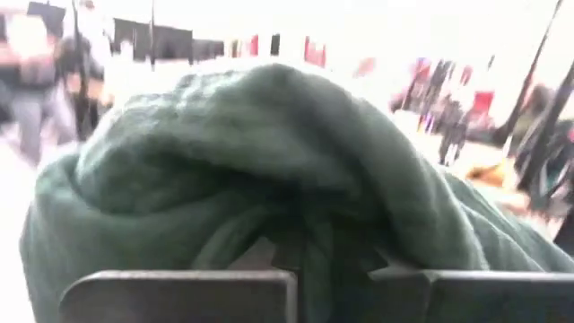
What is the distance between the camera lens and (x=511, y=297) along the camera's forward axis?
0.115ft

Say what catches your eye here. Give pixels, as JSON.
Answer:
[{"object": "bunched green cloth", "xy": [268, 179]}]

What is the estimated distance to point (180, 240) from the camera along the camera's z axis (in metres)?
0.07

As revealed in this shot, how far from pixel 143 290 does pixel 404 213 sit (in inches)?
2.07

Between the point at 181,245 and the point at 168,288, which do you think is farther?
the point at 181,245

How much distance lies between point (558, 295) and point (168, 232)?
2.97 inches

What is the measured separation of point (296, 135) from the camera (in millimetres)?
71

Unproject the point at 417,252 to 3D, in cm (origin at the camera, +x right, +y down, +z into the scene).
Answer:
(2.8, 2.0, 6.4)

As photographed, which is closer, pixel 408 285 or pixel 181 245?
pixel 408 285

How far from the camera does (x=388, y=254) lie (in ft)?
0.21

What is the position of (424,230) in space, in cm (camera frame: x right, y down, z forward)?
(3.0, 1.4, 6.3)

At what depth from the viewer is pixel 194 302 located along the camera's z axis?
0.112 feet

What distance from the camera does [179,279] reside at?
34mm

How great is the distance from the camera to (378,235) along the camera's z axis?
7.2cm

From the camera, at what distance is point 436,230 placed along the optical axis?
2.50 inches

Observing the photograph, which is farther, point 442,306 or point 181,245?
point 181,245

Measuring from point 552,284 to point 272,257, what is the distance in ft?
0.15
